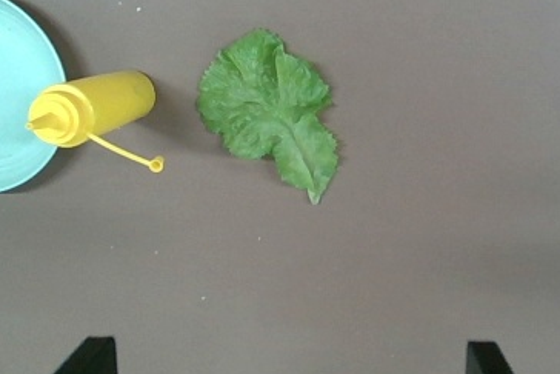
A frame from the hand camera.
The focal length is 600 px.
Operator: Which of the two gets the smaller horizontal pixel coordinate, the yellow squeeze bottle seen at (x=71, y=113) or the green lettuce leaf seen at (x=262, y=96)?
Robot: the yellow squeeze bottle
Operator: Is the yellow squeeze bottle seen at (x=71, y=113) the wrong answer to 'which is more to the right in this image, the yellow squeeze bottle seen at (x=71, y=113) or the green lettuce leaf seen at (x=262, y=96)?'
Robot: yes
